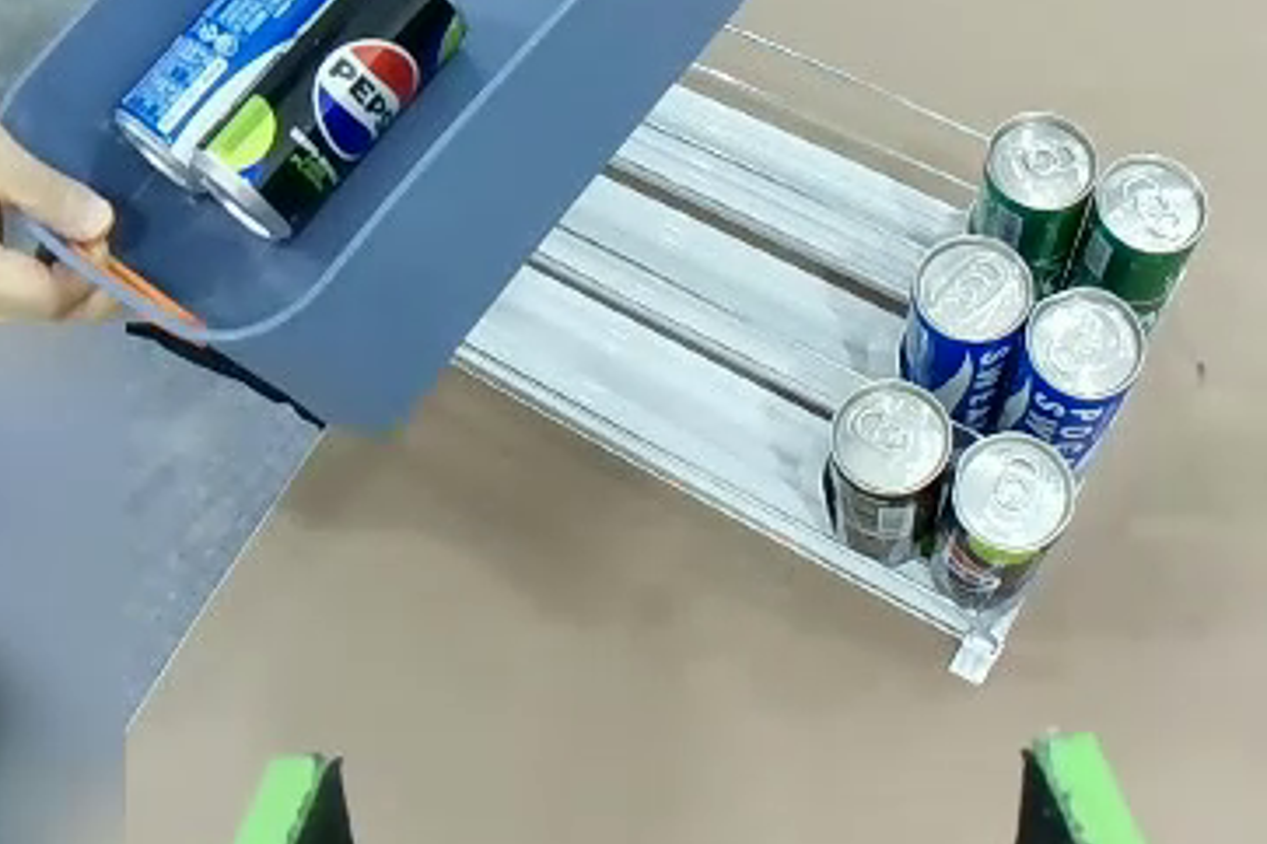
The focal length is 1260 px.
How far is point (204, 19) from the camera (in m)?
0.52
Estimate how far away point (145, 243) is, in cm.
52.8
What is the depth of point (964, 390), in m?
0.56
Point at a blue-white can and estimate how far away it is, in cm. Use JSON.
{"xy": [211, 68], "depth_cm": 49.7}
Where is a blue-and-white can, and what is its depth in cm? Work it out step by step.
Location: (974, 281)
Opposite edges: (910, 314), (1021, 345)
Apparent size = sqrt((1021 - 910)^2 + (345 - 314)^2) = 115 px
True size ≈ 5.0 cm
Depth = focal length * true size / apparent size = 1260 * 5.0 / 115 = 54.8 cm
